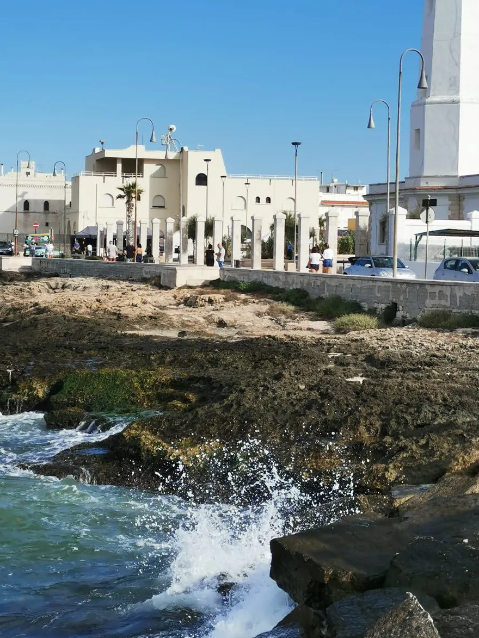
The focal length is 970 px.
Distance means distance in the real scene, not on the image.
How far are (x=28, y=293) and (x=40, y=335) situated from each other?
12.2 meters

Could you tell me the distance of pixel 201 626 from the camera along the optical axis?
25.5 feet

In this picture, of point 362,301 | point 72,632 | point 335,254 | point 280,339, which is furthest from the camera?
point 335,254

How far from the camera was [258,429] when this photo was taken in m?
12.5

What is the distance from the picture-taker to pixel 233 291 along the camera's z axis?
3092cm

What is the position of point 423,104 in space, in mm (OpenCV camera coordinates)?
(9154, -10675, 47885)

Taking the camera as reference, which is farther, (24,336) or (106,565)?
(24,336)

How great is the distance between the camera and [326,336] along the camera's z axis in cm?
2146

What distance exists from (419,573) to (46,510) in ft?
19.0

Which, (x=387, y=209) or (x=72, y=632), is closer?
(x=72, y=632)

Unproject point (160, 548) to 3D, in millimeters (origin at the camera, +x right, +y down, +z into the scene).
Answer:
(-782, 2276, 9789)

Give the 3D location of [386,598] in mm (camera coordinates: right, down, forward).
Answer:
(916, 1735, 6167)

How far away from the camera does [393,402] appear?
1326 centimetres

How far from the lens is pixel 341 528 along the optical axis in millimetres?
7405

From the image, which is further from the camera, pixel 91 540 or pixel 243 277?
pixel 243 277

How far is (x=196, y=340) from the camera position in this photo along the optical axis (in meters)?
20.8

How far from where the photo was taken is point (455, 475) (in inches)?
372

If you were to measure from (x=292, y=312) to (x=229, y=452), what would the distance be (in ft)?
46.3

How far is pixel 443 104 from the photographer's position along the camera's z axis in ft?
155

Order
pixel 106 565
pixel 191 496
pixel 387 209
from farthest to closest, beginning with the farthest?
pixel 387 209
pixel 191 496
pixel 106 565

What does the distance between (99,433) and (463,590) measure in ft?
28.6

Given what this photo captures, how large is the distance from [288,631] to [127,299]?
23.5m

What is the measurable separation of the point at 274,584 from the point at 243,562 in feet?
4.07
